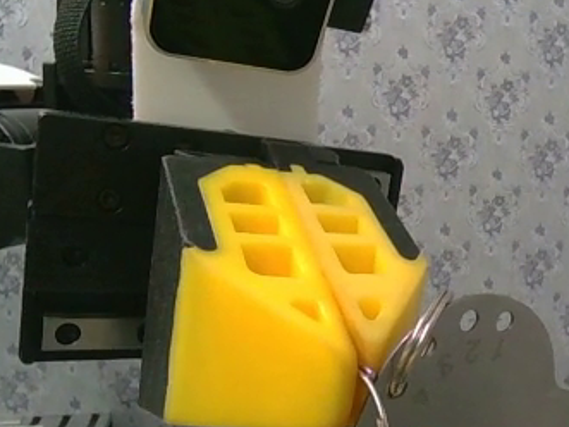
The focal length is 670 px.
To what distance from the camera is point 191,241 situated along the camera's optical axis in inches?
4.90

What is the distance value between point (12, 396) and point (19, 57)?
0.355 m

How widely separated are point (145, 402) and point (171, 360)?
0.024 meters

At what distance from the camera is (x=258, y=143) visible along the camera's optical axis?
17.7 centimetres

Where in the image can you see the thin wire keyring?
[416,345]

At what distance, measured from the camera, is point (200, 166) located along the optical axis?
155 millimetres

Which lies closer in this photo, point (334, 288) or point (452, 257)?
point (334, 288)

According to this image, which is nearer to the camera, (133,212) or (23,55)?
(133,212)

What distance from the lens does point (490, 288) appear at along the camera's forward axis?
0.771 meters

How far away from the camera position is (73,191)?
0.549 feet

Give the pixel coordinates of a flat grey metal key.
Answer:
(525, 393)

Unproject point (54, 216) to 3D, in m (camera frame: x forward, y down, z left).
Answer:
(0.168, 0.001, 0.053)

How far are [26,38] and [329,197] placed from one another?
62.6cm

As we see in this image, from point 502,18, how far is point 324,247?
0.660 metres

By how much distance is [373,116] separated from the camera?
2.383 ft

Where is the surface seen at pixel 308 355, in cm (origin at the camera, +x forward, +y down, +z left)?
(11.2, 2.3, -0.4)

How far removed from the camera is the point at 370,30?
2.326 ft

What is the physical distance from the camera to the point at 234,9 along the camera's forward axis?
16.7cm

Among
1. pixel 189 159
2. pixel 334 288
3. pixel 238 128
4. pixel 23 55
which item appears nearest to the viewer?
pixel 334 288
